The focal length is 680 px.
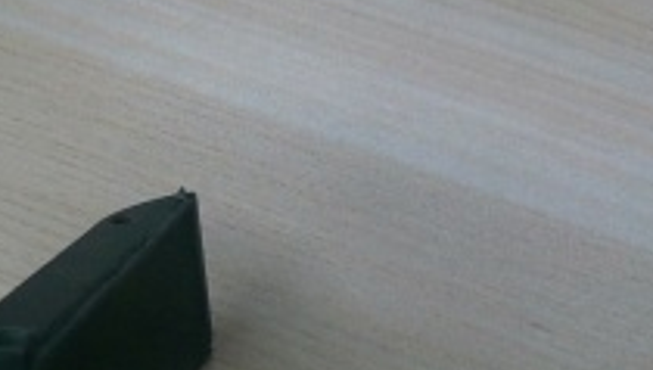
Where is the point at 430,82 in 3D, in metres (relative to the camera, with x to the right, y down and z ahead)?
(0.019, -0.019, 0.120)

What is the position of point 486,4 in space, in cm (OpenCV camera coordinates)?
(3.1, -3.5, 12.7)

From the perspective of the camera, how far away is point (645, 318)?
9.6 centimetres

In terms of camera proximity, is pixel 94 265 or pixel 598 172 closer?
pixel 94 265

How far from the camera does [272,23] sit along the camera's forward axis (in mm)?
132

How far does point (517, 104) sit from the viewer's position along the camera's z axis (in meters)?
0.116

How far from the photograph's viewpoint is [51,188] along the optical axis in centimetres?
12.1

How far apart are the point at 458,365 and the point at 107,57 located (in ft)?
0.279

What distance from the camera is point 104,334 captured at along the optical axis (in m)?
0.065

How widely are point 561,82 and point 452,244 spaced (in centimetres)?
3.7

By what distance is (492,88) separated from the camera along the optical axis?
0.118 m

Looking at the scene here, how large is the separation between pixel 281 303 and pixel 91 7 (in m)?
0.073

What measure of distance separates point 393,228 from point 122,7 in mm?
71

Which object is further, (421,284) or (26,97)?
(26,97)

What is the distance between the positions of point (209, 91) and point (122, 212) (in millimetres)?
49

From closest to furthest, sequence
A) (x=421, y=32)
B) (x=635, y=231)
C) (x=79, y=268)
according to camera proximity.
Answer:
(x=79, y=268) < (x=635, y=231) < (x=421, y=32)

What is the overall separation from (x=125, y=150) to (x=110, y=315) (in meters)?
0.061

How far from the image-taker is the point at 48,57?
13.5cm

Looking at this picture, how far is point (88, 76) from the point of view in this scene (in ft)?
0.431

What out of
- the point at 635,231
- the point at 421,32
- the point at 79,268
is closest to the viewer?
the point at 79,268

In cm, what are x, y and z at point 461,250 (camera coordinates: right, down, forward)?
(2.2, 1.0, 10.5)

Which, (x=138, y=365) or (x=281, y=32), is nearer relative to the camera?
(x=138, y=365)

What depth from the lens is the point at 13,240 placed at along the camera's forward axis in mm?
117
